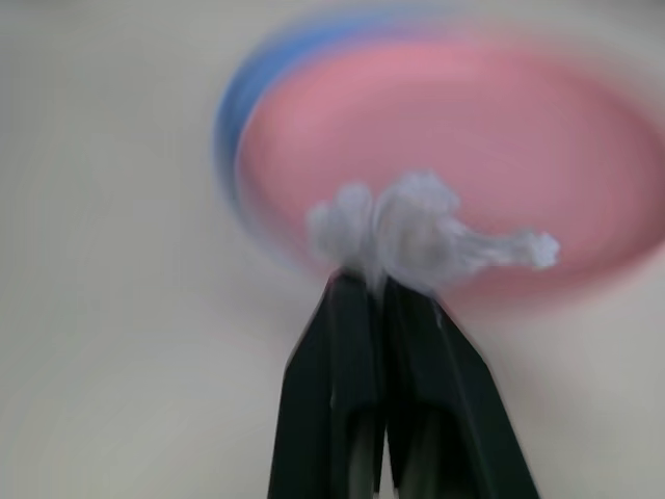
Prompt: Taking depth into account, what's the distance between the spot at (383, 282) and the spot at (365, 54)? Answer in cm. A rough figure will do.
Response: ~22 cm

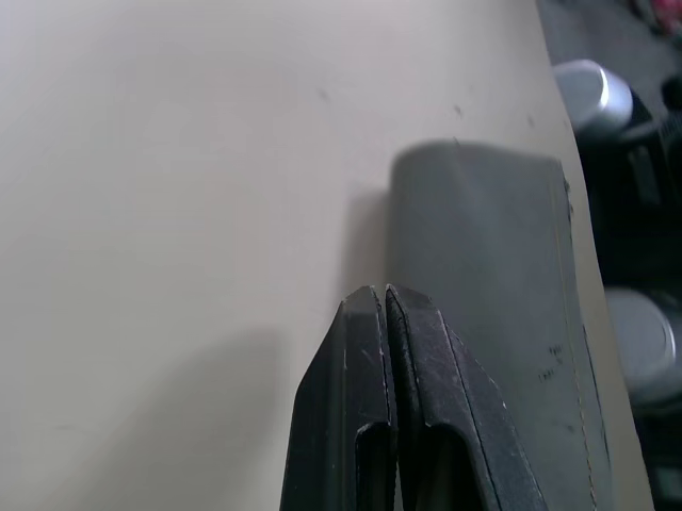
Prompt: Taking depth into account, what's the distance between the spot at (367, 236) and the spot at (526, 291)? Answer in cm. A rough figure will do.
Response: ~6 cm

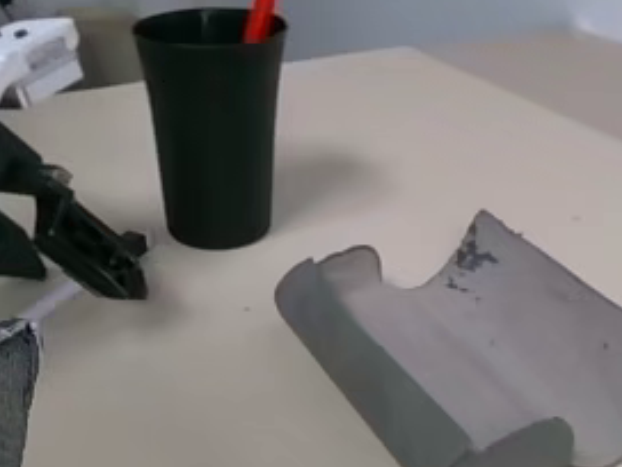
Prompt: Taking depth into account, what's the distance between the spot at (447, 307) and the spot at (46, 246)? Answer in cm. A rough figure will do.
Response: ~19 cm

